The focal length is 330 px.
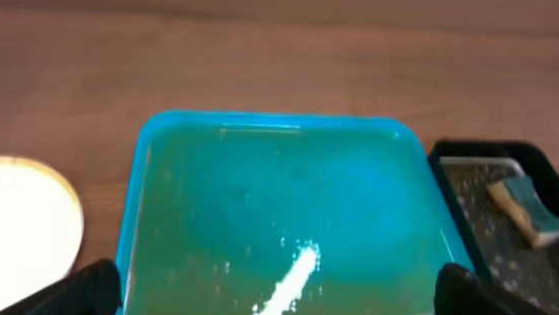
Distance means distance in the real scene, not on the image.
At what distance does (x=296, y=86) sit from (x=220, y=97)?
0.132 meters

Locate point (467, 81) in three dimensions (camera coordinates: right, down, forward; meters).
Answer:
(0.376, -0.152, 0.654)

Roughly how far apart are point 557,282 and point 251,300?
39.4 cm

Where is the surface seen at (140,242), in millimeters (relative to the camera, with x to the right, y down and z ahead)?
(-154, 94, 360)

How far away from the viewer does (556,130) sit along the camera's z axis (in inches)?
23.86

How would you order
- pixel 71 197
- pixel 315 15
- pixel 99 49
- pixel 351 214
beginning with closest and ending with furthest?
pixel 71 197, pixel 351 214, pixel 99 49, pixel 315 15

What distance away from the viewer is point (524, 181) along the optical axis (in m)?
0.473

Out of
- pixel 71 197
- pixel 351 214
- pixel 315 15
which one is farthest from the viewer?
pixel 315 15

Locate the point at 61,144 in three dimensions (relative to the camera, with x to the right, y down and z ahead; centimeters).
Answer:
(-28.4, -1.6, 42.1)

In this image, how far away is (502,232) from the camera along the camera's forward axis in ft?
1.476

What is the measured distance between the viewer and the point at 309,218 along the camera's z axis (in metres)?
0.414

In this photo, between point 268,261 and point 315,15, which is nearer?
point 268,261

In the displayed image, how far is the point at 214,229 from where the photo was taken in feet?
1.258

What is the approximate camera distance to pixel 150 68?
0.530m

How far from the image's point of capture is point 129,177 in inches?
16.13

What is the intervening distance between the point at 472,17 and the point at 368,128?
465mm

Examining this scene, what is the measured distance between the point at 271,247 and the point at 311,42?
1.395 feet

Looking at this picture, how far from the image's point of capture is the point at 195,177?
0.420 m

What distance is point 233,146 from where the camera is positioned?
45.9cm

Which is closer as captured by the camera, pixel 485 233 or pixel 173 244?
pixel 173 244

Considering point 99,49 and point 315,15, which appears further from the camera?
point 315,15

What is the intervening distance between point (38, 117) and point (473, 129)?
2.227ft
